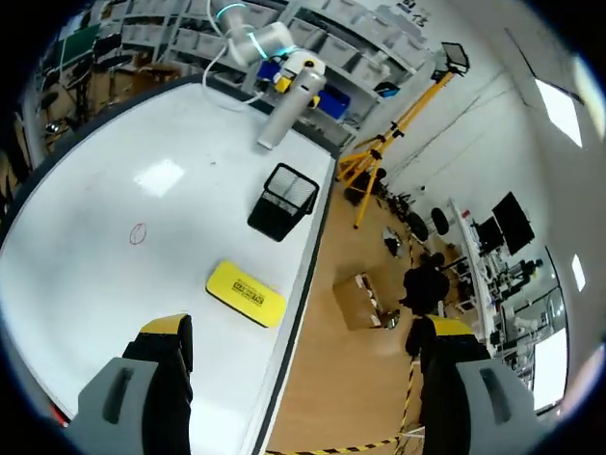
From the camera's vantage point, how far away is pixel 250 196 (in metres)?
0.380

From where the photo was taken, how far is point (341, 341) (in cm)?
114.6

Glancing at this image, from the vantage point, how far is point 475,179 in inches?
80.62

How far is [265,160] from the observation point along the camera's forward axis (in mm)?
458

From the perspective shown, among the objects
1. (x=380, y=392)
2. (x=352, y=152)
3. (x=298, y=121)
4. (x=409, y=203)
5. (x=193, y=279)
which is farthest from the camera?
(x=409, y=203)

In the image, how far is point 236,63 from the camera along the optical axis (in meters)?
1.325

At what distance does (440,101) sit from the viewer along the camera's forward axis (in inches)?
62.12

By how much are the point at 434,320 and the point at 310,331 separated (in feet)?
3.823

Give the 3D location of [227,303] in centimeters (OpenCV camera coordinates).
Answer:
(-9.8, 9.8, 23.8)

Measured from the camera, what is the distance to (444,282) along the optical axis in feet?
3.706

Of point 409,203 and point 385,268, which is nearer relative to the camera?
point 385,268

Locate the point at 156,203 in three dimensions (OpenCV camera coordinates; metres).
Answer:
(-0.241, -0.040, 0.270)

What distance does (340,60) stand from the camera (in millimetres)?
1248

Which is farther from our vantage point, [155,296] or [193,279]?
[193,279]

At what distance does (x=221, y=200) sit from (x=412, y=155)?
2531 mm

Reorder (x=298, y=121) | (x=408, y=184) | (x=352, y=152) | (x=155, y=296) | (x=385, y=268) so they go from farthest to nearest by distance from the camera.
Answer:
(x=408, y=184) > (x=352, y=152) > (x=385, y=268) > (x=298, y=121) > (x=155, y=296)

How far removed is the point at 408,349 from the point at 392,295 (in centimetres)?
65.2

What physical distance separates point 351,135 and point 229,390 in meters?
2.395

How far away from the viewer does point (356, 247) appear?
1.691 metres

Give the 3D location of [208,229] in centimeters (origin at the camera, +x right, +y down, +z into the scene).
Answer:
(-15.1, 0.3, 30.0)

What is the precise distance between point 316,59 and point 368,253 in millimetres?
1623

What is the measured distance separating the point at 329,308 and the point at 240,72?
227.9 cm

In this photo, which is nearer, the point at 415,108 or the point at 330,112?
the point at 415,108
